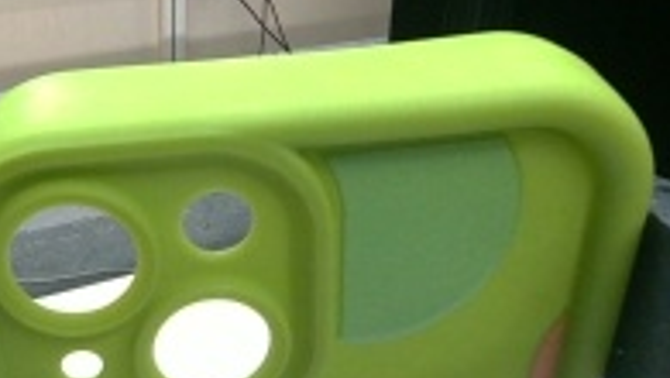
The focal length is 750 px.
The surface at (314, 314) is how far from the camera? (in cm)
8
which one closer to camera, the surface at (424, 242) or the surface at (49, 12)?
surface at (424, 242)
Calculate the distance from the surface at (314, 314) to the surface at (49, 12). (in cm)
163
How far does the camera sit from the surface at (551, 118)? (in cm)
8
